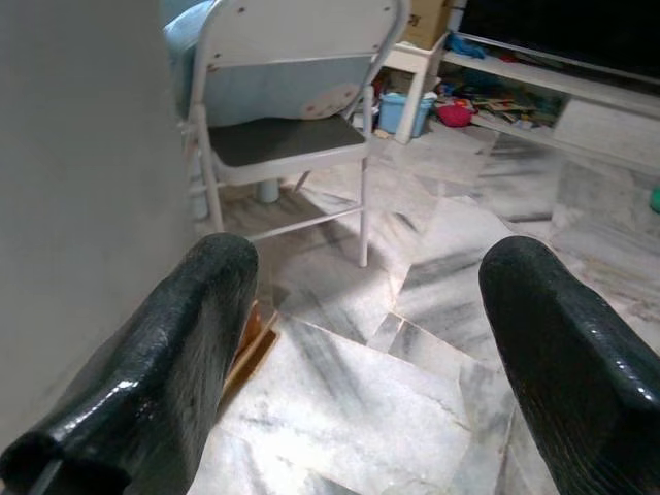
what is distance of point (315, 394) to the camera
90.8 cm

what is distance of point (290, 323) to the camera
103.7 cm

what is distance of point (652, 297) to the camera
126.8 cm

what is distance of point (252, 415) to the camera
85.9 cm

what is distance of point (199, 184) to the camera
86.2 cm

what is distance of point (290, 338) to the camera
100.3 cm

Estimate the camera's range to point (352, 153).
97.9 cm

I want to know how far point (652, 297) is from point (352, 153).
104.4 cm

